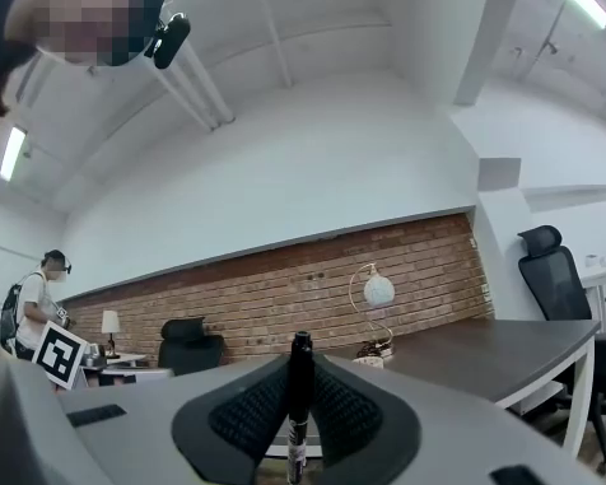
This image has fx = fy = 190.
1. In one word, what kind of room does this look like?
Office
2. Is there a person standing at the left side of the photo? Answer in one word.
Yes
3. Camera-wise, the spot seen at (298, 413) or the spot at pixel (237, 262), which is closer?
the spot seen at (298, 413)
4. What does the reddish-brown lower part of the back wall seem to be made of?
It seems to be made of bricks.
